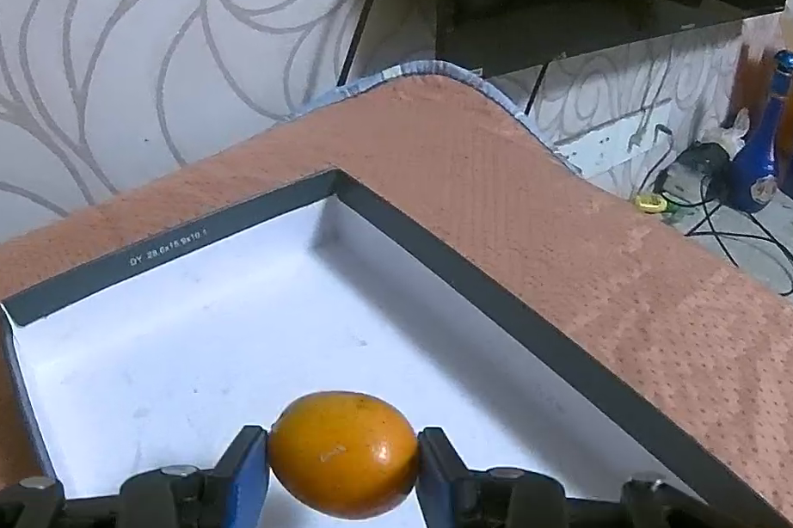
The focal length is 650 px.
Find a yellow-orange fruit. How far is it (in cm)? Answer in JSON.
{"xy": [342, 450], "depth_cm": 13.1}
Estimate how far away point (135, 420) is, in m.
0.24
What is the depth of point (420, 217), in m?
0.36
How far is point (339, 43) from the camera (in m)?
0.54
